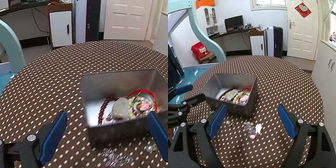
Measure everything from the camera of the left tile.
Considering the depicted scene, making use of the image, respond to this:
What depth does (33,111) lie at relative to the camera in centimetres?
23.4

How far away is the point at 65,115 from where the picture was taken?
11.1 centimetres

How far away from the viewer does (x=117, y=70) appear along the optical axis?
1.048ft

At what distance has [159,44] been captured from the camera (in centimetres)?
111.5

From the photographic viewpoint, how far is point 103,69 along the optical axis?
324 millimetres

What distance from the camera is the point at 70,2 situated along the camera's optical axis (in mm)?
1471

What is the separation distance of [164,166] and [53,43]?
1.650 metres

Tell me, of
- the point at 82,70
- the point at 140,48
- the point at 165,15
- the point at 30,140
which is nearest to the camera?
the point at 30,140

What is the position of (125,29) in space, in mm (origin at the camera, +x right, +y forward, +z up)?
(708, 2023, 976)

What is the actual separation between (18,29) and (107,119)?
2324 mm

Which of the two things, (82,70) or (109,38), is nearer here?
(82,70)

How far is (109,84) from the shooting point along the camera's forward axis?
222 millimetres

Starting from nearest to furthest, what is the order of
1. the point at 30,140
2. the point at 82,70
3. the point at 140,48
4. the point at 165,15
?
the point at 30,140 < the point at 82,70 < the point at 140,48 < the point at 165,15

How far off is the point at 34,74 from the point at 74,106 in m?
0.154

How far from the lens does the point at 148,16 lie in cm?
183.2

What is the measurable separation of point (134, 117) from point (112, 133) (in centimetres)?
7.7

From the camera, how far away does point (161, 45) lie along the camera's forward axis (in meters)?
1.083

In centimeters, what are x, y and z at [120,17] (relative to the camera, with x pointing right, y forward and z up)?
(57.9, 186.5, 113.1)

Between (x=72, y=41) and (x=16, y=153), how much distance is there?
66.98 inches

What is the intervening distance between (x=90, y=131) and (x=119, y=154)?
0.071 meters

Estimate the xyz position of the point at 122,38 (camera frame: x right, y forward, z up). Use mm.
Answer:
(686, 2133, 846)

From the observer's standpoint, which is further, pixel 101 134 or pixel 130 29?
pixel 130 29

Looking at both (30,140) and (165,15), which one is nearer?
(30,140)
